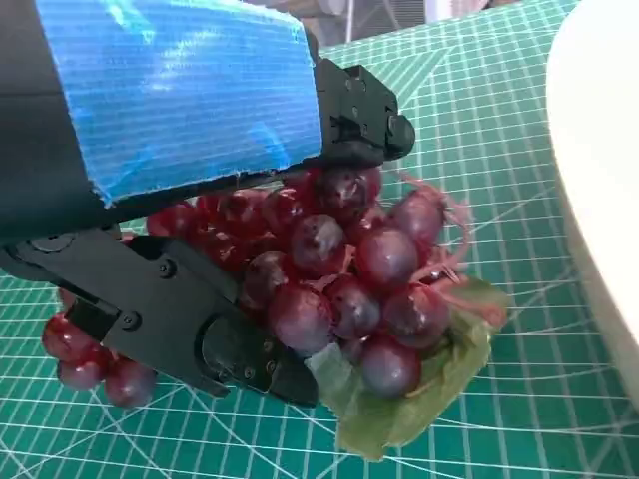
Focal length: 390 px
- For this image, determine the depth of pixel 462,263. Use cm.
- 14.6 cm
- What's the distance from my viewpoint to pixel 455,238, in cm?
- 15.4 cm
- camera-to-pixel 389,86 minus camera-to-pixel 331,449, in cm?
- 12.7 cm
